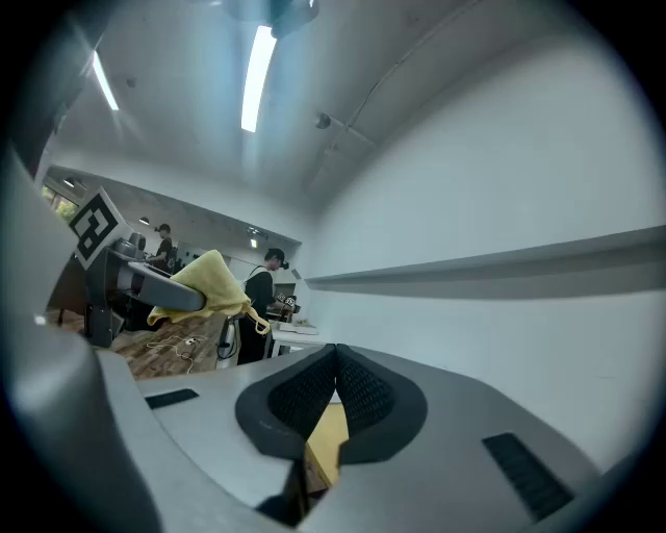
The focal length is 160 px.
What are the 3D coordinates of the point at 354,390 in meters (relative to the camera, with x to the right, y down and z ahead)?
(0.011, 0.076, 0.081)

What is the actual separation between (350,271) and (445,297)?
806 mm

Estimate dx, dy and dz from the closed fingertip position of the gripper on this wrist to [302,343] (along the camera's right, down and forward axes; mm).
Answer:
(-334, 736, 1398)

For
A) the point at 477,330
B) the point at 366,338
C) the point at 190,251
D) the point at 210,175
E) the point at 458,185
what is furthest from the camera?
the point at 190,251

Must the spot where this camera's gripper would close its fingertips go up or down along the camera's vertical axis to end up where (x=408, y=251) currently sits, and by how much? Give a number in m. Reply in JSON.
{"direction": "up", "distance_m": 0.137}

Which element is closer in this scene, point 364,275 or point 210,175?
point 364,275

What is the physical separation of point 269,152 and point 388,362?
9.387 feet

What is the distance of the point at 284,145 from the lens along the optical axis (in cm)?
188.1

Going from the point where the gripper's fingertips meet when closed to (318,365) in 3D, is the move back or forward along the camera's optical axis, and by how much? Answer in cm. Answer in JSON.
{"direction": "back", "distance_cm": 2.2}

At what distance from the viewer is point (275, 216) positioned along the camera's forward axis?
2664 millimetres

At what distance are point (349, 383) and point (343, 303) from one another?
5.097ft

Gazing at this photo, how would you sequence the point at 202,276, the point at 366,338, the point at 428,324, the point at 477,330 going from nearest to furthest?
the point at 202,276 → the point at 477,330 → the point at 428,324 → the point at 366,338

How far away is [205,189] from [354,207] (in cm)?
255.2

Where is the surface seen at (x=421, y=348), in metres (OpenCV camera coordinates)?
(0.469, 0.445, 0.735)

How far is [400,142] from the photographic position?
1.181 m

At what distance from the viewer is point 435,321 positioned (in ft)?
2.372

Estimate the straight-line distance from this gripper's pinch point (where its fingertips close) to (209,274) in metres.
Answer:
0.162

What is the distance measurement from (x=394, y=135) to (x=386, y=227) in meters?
1.118

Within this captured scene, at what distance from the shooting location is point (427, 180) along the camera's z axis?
81.4cm

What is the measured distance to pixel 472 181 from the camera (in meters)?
0.538

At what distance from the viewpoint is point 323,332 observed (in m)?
1.835

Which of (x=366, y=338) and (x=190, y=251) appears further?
(x=190, y=251)

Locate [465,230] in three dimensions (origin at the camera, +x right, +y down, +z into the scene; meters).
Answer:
(0.560, -0.154, 0.556)

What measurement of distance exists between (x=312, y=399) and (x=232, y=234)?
4.144 meters

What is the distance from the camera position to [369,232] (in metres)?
1.260

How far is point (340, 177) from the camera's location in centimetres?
241.1

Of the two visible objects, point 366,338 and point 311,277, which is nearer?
point 366,338
